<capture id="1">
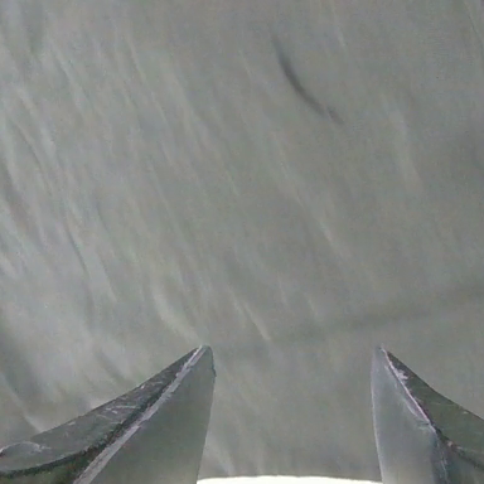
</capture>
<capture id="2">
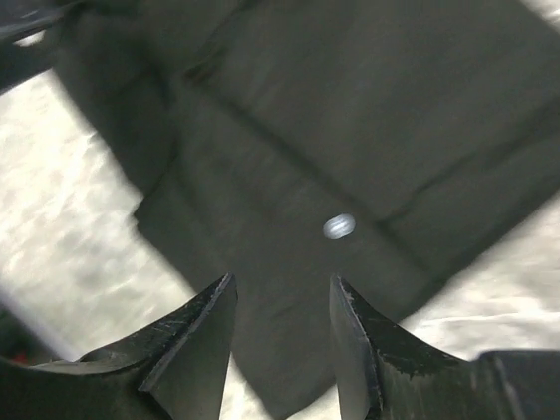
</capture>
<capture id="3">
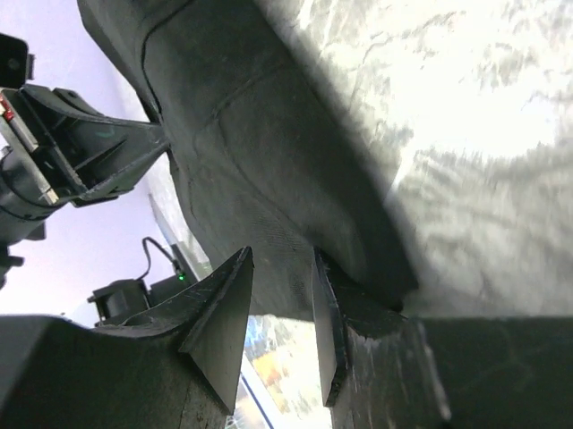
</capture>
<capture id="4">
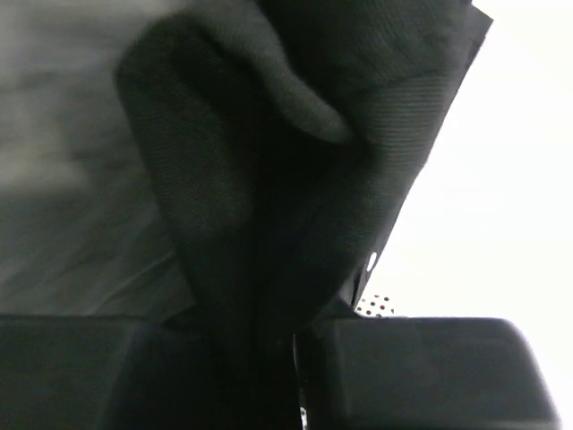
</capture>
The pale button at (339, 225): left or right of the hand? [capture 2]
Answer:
right
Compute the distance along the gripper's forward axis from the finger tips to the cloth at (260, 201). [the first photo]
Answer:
147 mm
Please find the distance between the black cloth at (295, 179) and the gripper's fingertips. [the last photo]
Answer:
78 mm
